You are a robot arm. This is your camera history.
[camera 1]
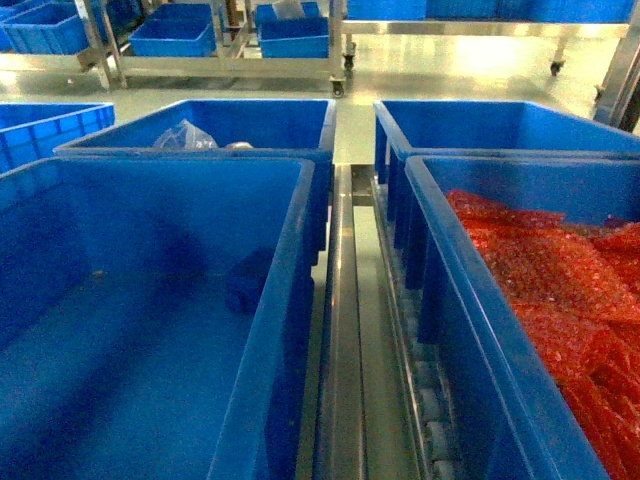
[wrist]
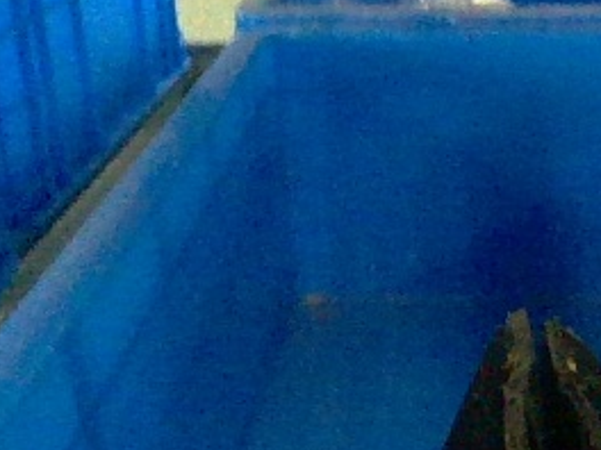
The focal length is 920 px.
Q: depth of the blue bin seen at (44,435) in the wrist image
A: 0.220 metres
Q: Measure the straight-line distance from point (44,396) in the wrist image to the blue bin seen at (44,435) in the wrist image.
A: 0.009 metres
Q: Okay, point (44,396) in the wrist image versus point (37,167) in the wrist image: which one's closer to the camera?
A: point (44,396) in the wrist image
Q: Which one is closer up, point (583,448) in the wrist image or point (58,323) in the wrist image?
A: point (583,448) in the wrist image
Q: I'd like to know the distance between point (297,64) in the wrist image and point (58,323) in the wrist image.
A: 0.266 metres
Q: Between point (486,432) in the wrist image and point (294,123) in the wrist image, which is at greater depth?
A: point (294,123) in the wrist image
